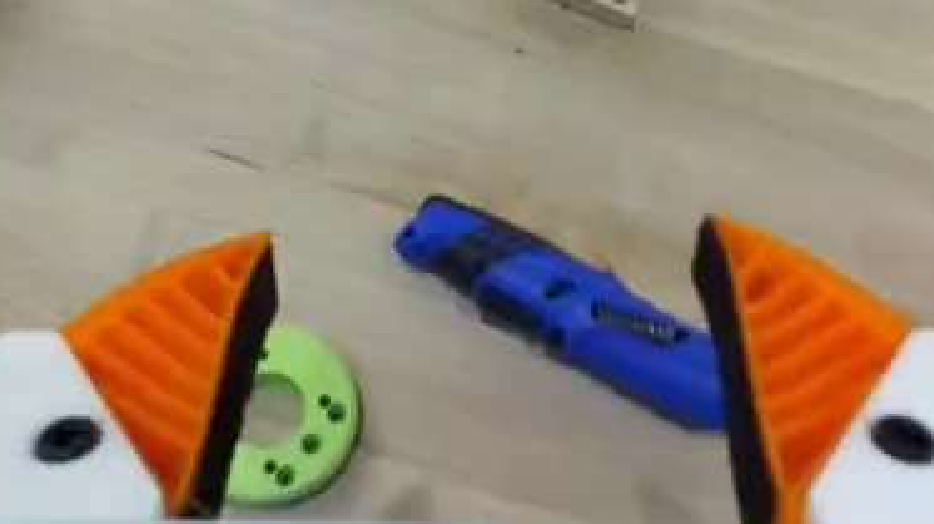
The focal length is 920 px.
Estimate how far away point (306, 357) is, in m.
0.465
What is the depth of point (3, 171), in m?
0.521
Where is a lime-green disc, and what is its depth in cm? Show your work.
Position in the image: (281, 470)
Endpoints: (280, 504), (323, 344)
Size in pixels = √((323 - 280)² + (504 - 344)²) = 166 px
Physical size ≈ 7.9 cm
Depth = focal length · physical size / size in pixels = 920 · 7.9 / 166 = 43.8 cm
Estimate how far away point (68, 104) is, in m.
0.544
